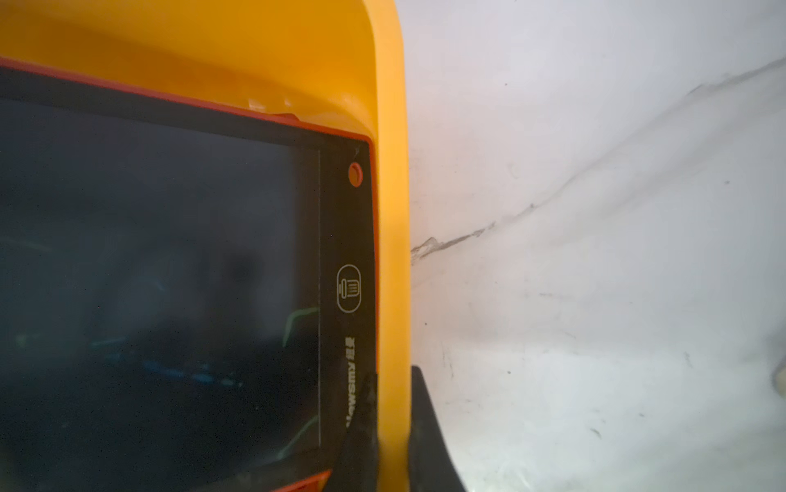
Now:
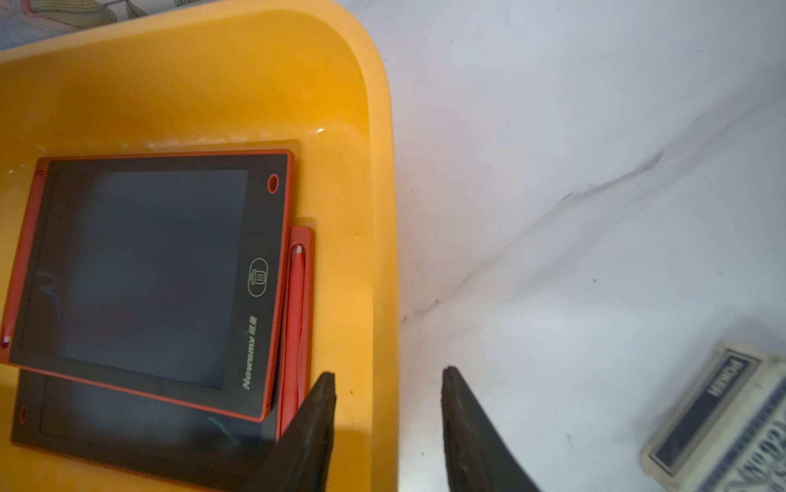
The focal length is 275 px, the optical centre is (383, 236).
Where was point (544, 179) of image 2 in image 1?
[669, 69]
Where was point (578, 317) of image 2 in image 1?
[703, 225]
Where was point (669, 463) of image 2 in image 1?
out of view
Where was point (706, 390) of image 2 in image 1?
out of view
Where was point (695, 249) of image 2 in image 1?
out of view
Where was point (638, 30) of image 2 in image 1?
out of view
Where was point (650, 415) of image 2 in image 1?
out of view
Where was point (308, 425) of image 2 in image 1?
on the gripper
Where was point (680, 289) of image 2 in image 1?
out of view
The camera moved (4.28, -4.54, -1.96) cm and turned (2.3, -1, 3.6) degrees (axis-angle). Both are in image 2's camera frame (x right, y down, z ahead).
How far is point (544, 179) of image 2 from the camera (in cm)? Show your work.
Same point in image 1: (669, 69)
Lens distortion: small, but non-square pixels can throw off triangulation
Depth ~ 14.5 cm
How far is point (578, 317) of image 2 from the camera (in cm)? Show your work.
Same point in image 1: (703, 225)
Lens distortion: small
With the camera's turn undone = (703, 225) rotated by (-2.3, 1, -3.6) degrees = (713, 215)
Shift in x = 713 - 578 = 135 px
Pixels from centre = 713 - 383 = 330 px
Depth = (focal length * move right - pixels from centre * move ahead) / shift = (275 * 4.28 - 330 * (-1.96)) / 135 = (1177 - (-646.8)) / 135 = 1823.8 / 135 = 13.5 cm
